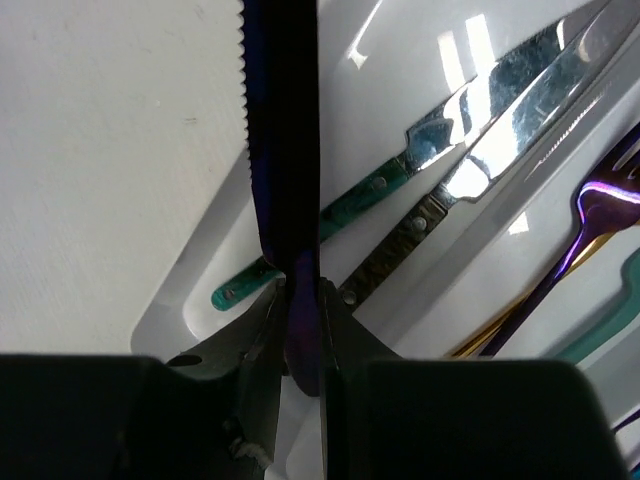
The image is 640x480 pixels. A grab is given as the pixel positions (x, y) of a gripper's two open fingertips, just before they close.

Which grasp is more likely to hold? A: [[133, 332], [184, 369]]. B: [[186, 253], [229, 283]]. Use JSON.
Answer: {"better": "B", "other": "misses"}

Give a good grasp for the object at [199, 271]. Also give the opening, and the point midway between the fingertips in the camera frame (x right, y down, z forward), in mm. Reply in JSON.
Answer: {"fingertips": [[175, 264], [226, 294]], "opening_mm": 33, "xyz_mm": [-63, 18, 208]}

